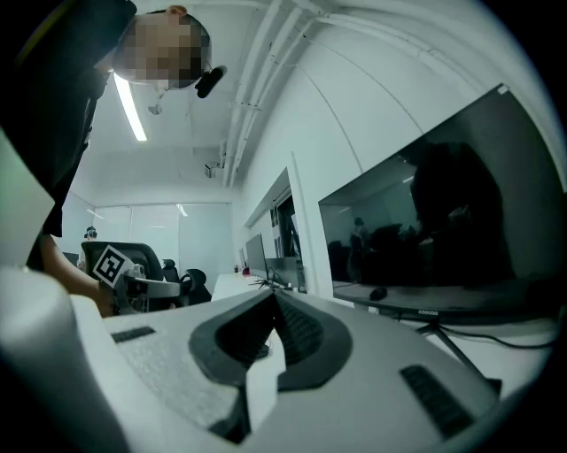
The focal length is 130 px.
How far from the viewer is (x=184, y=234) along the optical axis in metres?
2.472

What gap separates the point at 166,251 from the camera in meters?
2.263

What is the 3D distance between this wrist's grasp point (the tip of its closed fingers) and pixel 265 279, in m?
0.976

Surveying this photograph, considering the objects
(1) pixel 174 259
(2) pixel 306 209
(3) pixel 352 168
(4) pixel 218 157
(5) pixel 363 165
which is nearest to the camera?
(5) pixel 363 165

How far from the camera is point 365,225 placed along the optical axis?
32.0 centimetres

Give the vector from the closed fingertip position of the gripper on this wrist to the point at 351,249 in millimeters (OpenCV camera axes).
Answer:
(221, 19, 260)

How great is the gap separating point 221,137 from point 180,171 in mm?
1282

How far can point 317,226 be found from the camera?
0.821 m

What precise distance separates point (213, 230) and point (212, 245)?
328 millimetres

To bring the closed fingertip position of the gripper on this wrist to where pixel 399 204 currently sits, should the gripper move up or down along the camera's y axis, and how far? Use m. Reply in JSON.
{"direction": "up", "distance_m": 0.099}

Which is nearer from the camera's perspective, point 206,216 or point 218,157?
point 206,216

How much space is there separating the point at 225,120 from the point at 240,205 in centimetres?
186.9

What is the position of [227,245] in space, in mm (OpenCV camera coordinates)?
(-1118, 425, 2765)

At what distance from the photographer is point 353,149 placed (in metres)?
0.550

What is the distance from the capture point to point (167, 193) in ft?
8.173

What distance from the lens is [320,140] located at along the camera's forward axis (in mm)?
749

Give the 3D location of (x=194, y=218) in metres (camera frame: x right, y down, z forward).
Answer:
(-1.836, -0.170, 2.626)

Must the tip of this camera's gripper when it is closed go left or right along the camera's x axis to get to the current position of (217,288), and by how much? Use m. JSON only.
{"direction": "left", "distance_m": 0.619}

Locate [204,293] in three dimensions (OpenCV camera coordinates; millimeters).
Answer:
(-631, 570, 975)

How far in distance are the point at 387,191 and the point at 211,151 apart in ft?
13.015

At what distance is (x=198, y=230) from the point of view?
2.612 metres

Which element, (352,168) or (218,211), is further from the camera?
(218,211)

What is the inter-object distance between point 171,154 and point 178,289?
4066 mm

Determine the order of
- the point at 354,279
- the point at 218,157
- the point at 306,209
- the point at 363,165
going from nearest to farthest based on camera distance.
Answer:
the point at 354,279, the point at 363,165, the point at 306,209, the point at 218,157

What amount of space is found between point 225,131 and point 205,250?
2.599 metres

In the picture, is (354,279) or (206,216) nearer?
(354,279)

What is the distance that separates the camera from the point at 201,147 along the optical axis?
293.4 centimetres
